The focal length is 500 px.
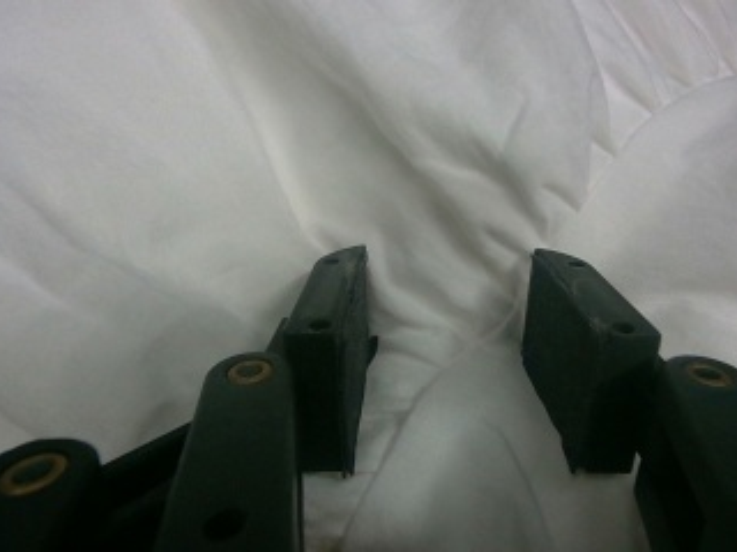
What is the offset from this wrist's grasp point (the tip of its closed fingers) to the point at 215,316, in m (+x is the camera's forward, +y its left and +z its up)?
(0.011, 0.054, -0.002)

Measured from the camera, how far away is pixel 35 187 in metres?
0.132

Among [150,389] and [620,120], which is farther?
[620,120]

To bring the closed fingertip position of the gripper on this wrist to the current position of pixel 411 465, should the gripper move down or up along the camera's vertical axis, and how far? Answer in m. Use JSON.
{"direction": "down", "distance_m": 0.031}

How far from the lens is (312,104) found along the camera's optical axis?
0.146 meters

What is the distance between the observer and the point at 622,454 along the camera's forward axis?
7.9 centimetres

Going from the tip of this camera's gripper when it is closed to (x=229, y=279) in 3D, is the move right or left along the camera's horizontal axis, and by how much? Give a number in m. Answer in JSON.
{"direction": "left", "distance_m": 0.052}

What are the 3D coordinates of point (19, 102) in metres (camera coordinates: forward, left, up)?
(0.134, 0.089, 0.045)

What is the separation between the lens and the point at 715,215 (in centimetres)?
16.3

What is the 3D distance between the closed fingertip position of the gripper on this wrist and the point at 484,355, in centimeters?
2.3

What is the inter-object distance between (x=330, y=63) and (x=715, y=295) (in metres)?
0.141

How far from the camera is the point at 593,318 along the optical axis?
7.7 cm

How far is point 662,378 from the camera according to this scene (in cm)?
6.8

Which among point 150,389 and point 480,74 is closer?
point 150,389

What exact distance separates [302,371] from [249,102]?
0.316 ft

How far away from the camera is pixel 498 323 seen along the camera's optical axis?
13.2 centimetres

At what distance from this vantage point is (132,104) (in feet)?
0.460

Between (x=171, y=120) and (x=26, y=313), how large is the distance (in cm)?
5.9

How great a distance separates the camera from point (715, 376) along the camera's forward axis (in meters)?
0.067

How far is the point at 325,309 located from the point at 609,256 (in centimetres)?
11.5

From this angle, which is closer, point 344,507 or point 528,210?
point 344,507

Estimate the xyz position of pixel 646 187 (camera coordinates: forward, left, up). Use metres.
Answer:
(0.172, -0.099, 0.032)

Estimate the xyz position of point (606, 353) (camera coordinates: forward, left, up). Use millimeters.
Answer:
(73, -36, -12)

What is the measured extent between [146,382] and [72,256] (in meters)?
0.033

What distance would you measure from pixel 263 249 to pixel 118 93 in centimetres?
6.2
